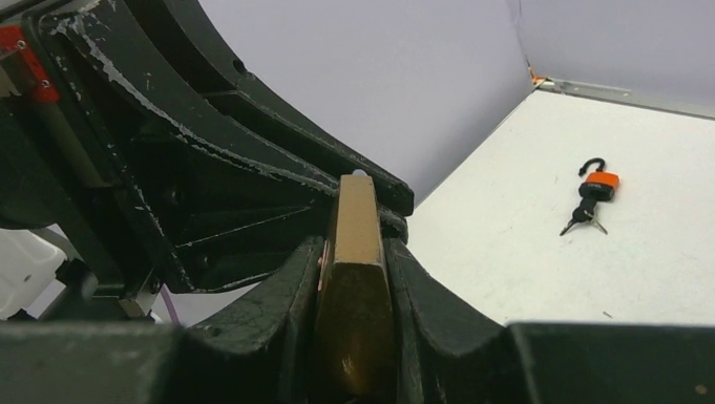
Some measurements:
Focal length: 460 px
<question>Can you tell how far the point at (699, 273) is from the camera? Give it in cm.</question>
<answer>53.0 cm</answer>
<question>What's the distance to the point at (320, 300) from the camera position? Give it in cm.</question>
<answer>10.1 cm</answer>
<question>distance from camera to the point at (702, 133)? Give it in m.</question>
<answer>0.656 m</answer>
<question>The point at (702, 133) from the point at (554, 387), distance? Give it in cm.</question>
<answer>80.5 cm</answer>
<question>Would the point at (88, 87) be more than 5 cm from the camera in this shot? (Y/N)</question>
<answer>Y</answer>
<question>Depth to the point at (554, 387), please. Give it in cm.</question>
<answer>3.1 cm</answer>
